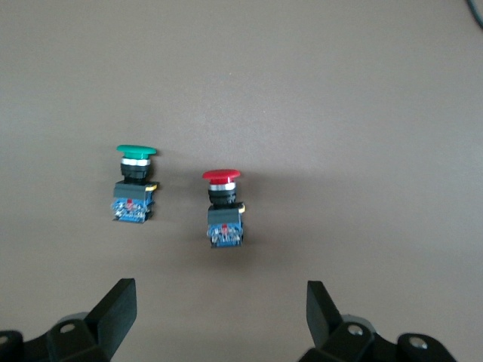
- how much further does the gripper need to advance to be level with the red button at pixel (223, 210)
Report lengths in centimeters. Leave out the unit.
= 13.4
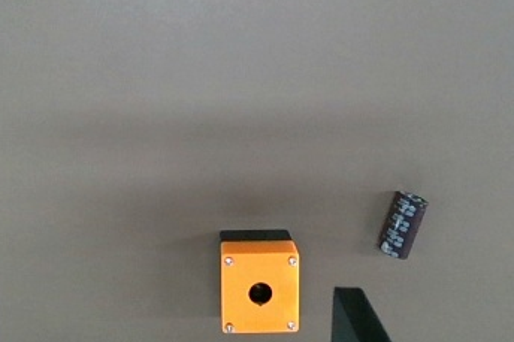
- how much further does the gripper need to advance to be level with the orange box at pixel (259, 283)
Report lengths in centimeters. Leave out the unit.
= 37.0
